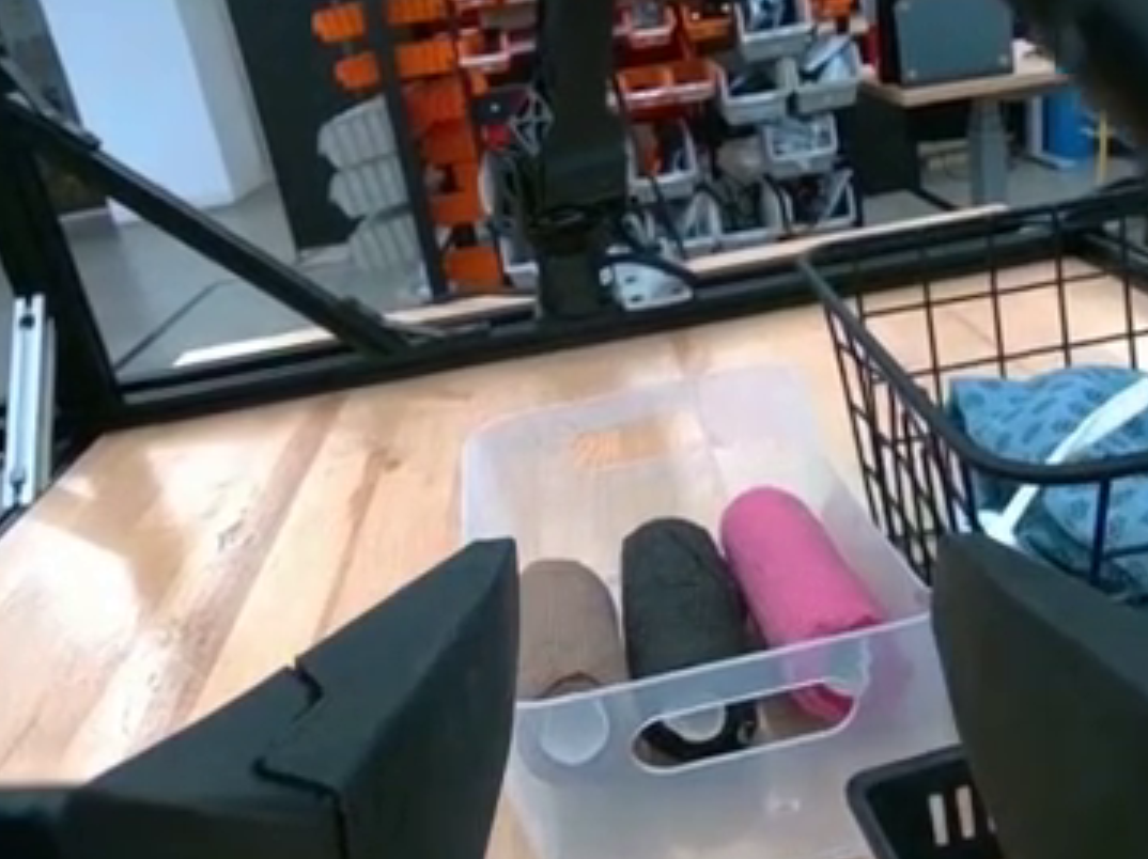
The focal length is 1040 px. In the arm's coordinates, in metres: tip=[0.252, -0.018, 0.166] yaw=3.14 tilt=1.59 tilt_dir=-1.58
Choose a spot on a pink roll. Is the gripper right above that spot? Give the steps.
Pink roll: pixel (806, 588)
Going straight down, the gripper lands: below the image
Error right in the image ≈ 0.030 m
Error up in the image ≈ 0.210 m
Image right, in the arm's axes = (cos(yaw), sin(yaw)) = (cos(3.14), sin(3.14)) = (-1.000, 0.002)
Image up, in the arm's axes = (-sin(yaw), cos(yaw)) = (-0.002, -1.000)
Move = error right · image right + error up · image up = 0.030 · (-1.000, 0.002) + 0.210 · (-0.002, -1.000) = (-0.030, -0.210) m
New position = tip + move = (0.252, -0.018) + (-0.030, -0.210) = (0.222, -0.228) m
Length of the move = √((-0.030)² + (-0.210)²) = 0.212 m
Lined up (within 0.02 m)? 0.212 ≥ 0.02, so no
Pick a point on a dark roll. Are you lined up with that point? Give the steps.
Dark roll: pixel (678, 604)
Going straight down, the gripper lands: below the image
Error right in the image ≈ -0.014 m
Error up in the image ≈ 0.216 m
Image right, in the arm's axes = (cos(yaw), sin(yaw)) = (cos(3.14), sin(3.14)) = (-1.000, 0.002)
Image up, in the arm's axes = (-sin(yaw), cos(yaw)) = (-0.002, -1.000)
Move = error right · image right + error up · image up = -0.014 · (-1.000, 0.002) + 0.216 · (-0.002, -1.000) = (0.014, -0.216) m
New position = tip + move = (0.252, -0.018) + (0.014, -0.216) = (0.266, -0.234) m
Length of the move = √(0.014² + (-0.216)²) = 0.216 m
Lined up (within 0.02 m)? 0.216 ≥ 0.02, so no
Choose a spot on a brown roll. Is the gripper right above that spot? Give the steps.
Brown roll: pixel (565, 613)
Going straight down, the gripper lands: below the image
Error right in the image ≈ -0.052 m
Error up in the image ≈ 0.211 m
Image right, in the arm's axes = (cos(yaw), sin(yaw)) = (cos(3.14), sin(3.14)) = (-1.000, 0.002)
Image up, in the arm's axes = (-sin(yaw), cos(yaw)) = (-0.002, -1.000)
Move = error right · image right + error up · image up = -0.052 · (-1.000, 0.002) + 0.211 · (-0.002, -1.000) = (0.052, -0.211) m
New position = tip + move = (0.252, -0.018) + (0.052, -0.211) = (0.304, -0.229) m
Length of the move = √(0.052² + (-0.211)²) = 0.217 m
Lined up (within 0.02 m)? 0.217 ≥ 0.02, so no
